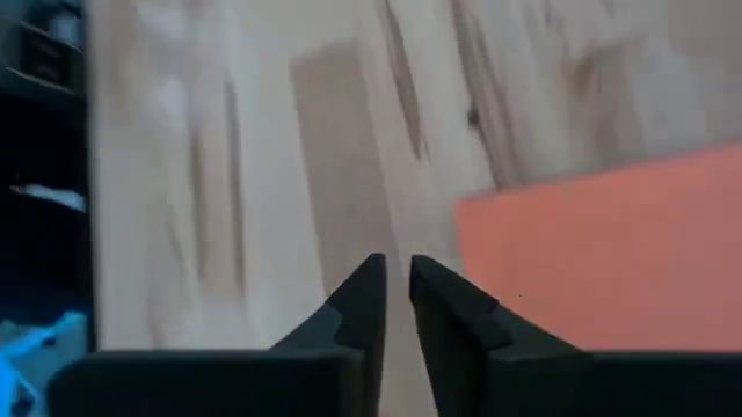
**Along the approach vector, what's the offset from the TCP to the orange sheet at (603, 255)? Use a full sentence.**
Along the tool axis, the orange sheet at (603, 255) sits beyond the tool tip by 4.0 centimetres.

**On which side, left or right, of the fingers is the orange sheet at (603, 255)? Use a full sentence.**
In the photo, the orange sheet at (603, 255) is found to the right of the gripper.

